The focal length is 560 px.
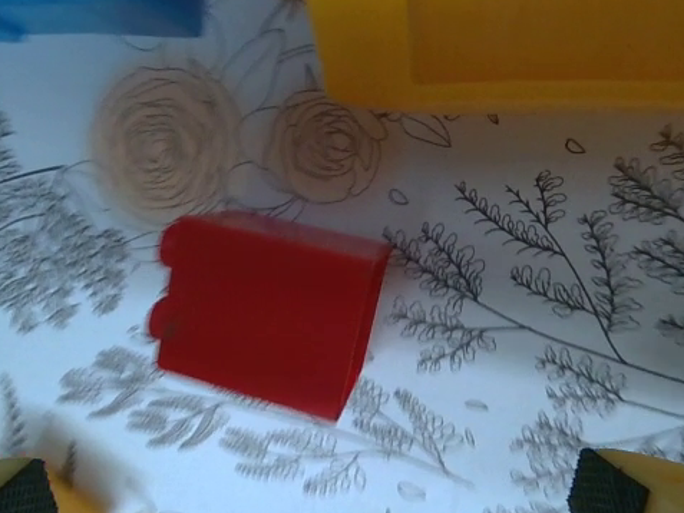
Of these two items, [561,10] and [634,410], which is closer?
[561,10]

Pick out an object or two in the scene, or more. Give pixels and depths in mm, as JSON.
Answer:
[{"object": "yellow bin", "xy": [531, 10], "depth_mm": 77}, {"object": "red brick", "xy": [266, 313], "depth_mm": 103}]

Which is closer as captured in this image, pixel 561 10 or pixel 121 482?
pixel 561 10

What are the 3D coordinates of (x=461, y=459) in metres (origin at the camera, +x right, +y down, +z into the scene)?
(0.028, 0.048, 0.132)

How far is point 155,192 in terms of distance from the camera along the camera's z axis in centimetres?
13.8

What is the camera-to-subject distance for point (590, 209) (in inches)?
4.74

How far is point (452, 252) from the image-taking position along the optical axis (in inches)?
4.99

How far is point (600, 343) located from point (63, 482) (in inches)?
5.72

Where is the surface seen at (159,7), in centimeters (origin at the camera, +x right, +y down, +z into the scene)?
(-3.1, -4.3, 9.4)

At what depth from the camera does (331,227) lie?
13.1 cm

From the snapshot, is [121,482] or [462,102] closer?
[462,102]

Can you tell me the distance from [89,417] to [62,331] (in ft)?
0.082

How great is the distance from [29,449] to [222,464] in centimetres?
6.1

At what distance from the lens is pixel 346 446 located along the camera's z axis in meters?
0.137

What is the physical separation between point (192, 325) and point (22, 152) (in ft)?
0.260

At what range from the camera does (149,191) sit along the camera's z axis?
138mm

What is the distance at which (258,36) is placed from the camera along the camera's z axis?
0.421ft

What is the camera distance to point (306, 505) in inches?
5.55
